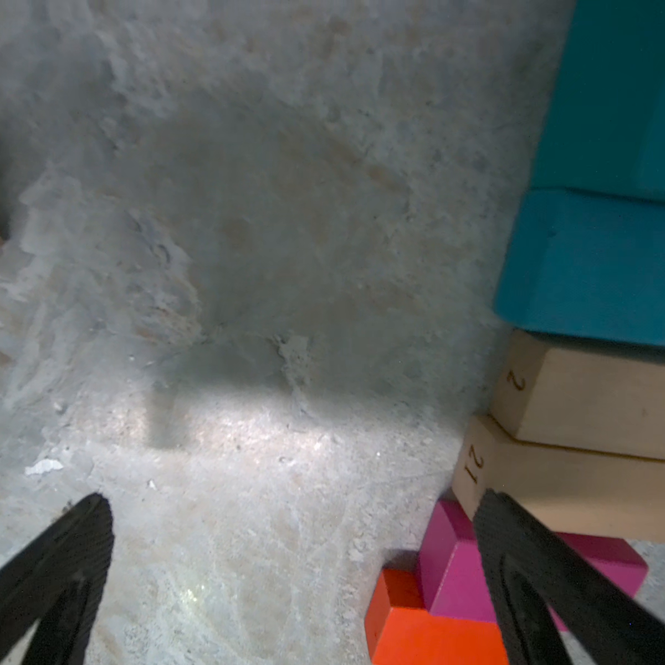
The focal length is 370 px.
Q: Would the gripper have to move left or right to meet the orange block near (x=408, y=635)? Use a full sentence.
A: With the gripper as reference, the orange block near (x=408, y=635) sits to the right.
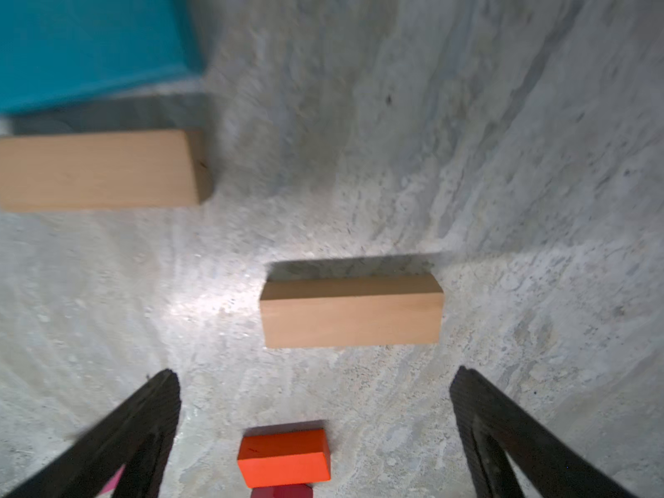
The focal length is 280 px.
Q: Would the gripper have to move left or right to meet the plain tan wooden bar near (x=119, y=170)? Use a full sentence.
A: With the gripper as reference, the plain tan wooden bar near (x=119, y=170) sits to the left.
